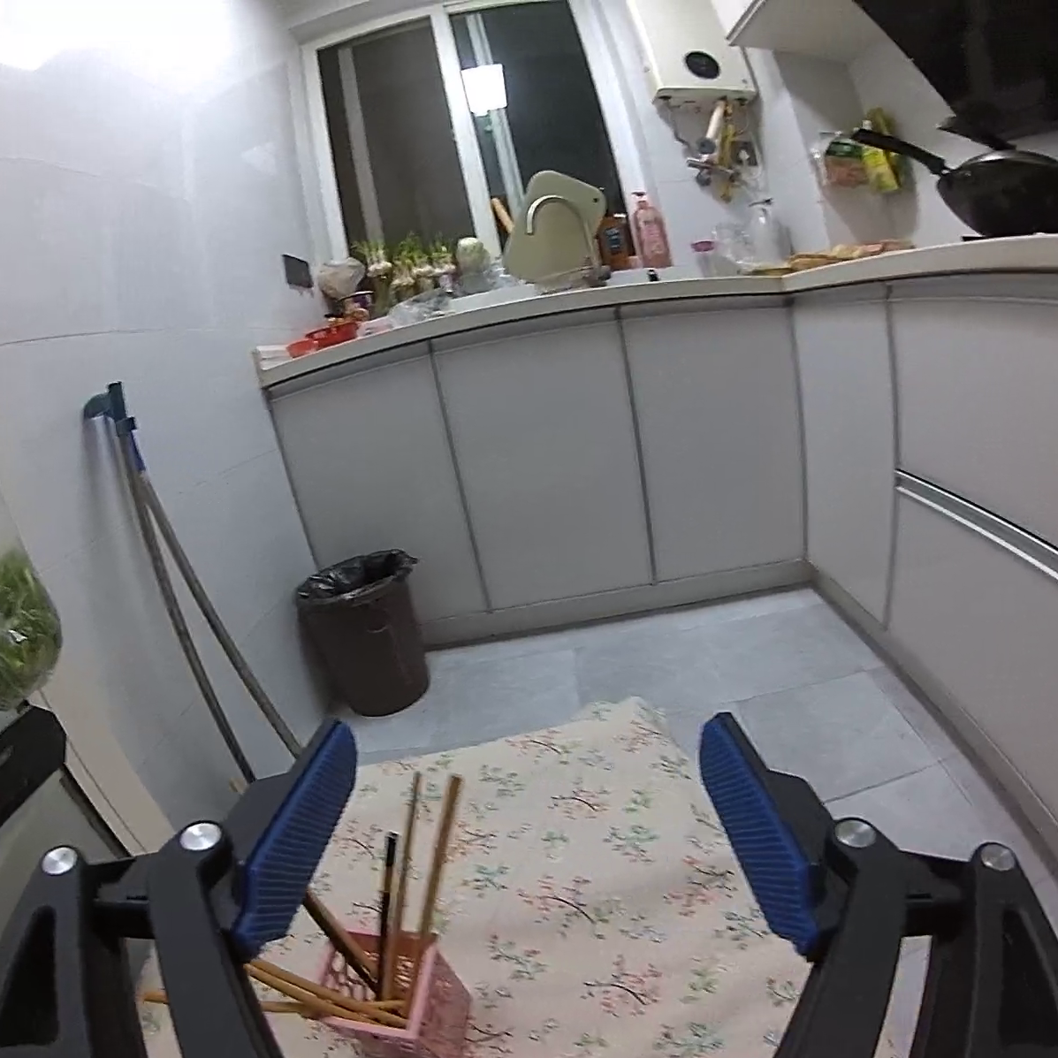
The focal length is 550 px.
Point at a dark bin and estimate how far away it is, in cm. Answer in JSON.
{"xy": [355, 608], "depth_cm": 104.5}
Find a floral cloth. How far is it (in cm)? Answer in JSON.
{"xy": [635, 991], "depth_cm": 30.7}
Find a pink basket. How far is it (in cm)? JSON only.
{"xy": [434, 1038], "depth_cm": 24.3}
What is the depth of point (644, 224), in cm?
141.8
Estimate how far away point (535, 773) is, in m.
0.532
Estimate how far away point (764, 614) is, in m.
1.238
